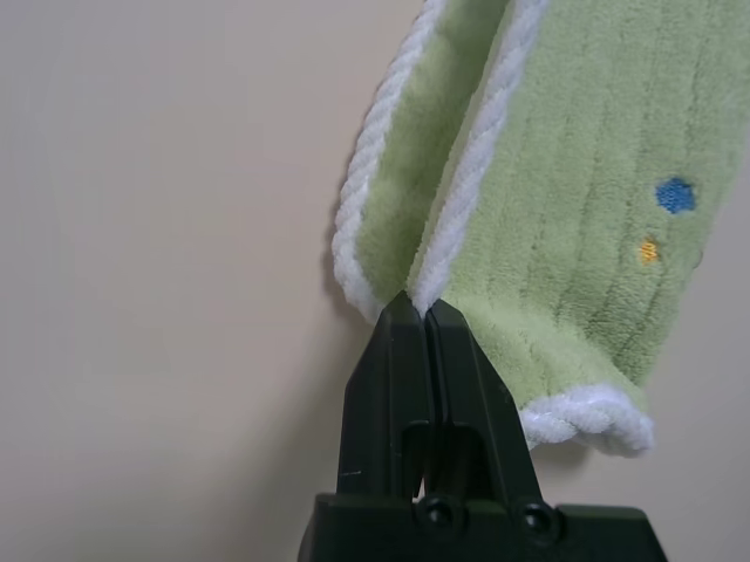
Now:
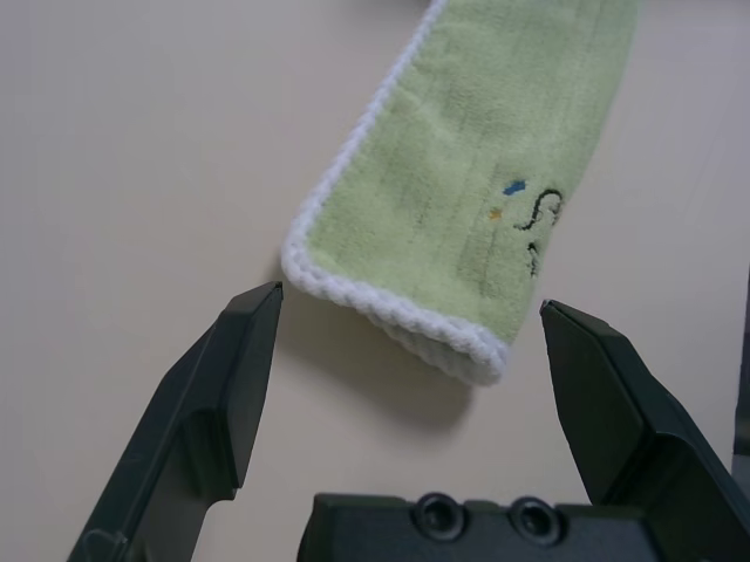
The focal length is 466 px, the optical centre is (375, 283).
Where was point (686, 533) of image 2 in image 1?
on the gripper
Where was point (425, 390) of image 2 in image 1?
hidden
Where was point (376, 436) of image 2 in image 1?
hidden
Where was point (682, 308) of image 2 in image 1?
out of view
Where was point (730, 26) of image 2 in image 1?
out of view
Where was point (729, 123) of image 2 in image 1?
out of view
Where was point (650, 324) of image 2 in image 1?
out of view
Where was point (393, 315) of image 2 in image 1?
hidden
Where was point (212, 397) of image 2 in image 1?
on the gripper
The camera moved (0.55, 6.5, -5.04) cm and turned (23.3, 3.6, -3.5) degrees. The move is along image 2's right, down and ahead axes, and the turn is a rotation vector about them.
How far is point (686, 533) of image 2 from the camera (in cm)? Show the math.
In image 1: it moves with the camera, so can't triangulate
Depth by eye ≈ 7.5 cm
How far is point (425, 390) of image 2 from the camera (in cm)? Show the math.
In image 1: hidden, so can't triangulate
Depth by eye ≈ 18.3 cm
